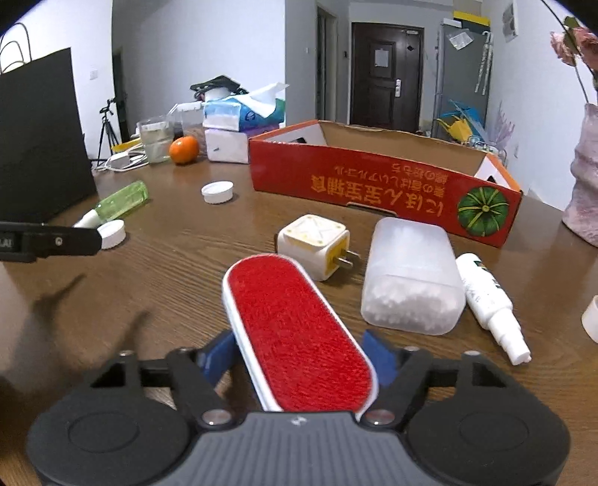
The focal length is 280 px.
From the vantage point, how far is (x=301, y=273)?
0.523 feet

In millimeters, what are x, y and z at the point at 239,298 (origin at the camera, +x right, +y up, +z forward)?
(-32, -14, 141)

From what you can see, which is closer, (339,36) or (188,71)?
(188,71)

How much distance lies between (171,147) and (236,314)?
1.623ft

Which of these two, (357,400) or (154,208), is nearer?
(357,400)

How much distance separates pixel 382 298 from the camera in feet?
0.53

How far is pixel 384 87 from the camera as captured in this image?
3593 mm

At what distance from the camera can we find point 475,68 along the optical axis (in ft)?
5.67

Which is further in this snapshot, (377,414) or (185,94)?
(185,94)

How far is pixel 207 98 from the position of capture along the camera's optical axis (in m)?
0.49

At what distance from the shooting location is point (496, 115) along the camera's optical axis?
1.60 m

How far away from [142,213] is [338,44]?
13.877ft

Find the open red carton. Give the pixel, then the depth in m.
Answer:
[381, 179], 0.273 m

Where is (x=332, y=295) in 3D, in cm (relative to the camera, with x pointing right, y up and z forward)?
(2.3, -1.8, 19.8)

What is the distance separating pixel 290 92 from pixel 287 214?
8.978ft

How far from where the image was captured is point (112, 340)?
0.16 m

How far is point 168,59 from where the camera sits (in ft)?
7.88

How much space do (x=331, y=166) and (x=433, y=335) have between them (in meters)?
0.21
